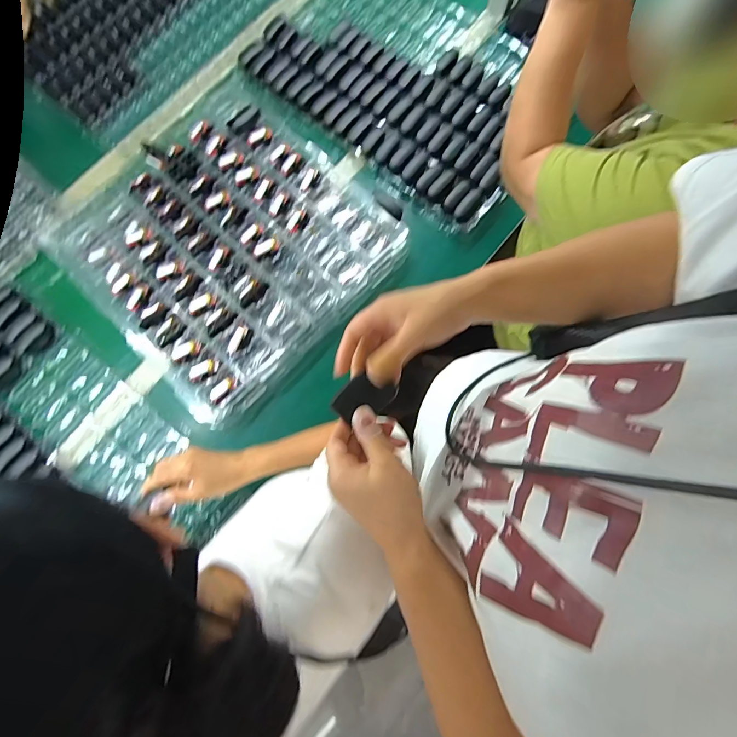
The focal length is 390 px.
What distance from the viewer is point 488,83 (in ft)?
2.464

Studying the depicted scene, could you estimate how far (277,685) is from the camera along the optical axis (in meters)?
0.236

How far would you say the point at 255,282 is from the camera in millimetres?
661

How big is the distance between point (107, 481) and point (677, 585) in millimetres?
737

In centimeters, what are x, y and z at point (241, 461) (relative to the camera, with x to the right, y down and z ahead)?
(-17.3, 12.7, 53.5)

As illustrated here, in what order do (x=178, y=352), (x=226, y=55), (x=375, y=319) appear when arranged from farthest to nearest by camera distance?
(x=226, y=55) > (x=178, y=352) > (x=375, y=319)

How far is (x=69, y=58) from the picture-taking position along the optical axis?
2.520 ft

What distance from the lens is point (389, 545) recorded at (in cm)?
30.9

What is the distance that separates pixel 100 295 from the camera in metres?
0.662

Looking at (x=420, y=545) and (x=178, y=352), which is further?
(x=178, y=352)

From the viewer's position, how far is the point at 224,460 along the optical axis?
1.735ft

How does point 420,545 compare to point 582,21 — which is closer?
point 420,545

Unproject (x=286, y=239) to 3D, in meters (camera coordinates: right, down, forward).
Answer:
(-0.141, -0.222, 0.677)

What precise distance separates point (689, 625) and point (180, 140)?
0.914 metres

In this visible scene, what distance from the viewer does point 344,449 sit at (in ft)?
1.144

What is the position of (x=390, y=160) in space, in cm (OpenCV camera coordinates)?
(4.0, -38.3, 72.4)

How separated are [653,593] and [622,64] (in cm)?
75.0

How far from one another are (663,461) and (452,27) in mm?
972

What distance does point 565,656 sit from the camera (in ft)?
0.634

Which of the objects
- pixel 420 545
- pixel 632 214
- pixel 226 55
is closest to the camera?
pixel 420 545

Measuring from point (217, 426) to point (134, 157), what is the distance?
50.0 centimetres

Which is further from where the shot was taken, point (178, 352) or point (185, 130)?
point (185, 130)

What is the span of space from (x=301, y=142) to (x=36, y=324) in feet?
1.810
